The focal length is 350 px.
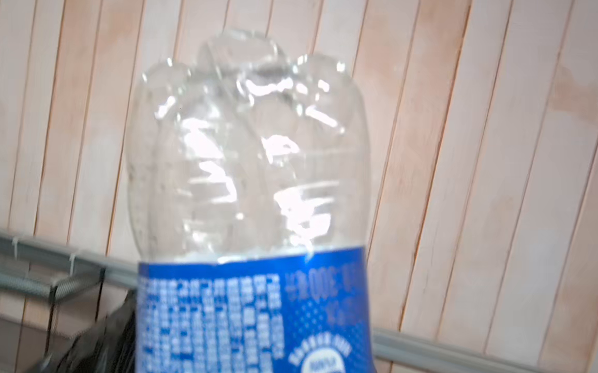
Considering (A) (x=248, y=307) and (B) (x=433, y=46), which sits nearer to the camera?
(A) (x=248, y=307)

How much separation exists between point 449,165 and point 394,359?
0.925 feet

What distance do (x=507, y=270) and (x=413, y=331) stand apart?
0.501ft

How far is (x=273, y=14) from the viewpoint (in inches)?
21.29

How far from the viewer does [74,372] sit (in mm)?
264

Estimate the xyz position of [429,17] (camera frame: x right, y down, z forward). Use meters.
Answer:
(0.177, -0.222, 0.531)

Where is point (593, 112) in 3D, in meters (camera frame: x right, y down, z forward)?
(0.375, -0.088, 0.517)

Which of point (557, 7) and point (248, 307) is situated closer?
point (248, 307)

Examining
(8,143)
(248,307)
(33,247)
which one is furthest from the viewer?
(8,143)

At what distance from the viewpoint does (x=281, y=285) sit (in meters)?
0.06

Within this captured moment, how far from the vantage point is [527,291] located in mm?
529

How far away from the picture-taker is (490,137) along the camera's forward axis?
52.7 centimetres

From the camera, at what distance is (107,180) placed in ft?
1.79

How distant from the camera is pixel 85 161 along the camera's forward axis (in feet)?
1.79

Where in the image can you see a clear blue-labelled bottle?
[255, 273]

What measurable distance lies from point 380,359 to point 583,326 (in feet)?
0.88

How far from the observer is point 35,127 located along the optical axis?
1.779 ft

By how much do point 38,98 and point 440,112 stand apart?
0.65 m
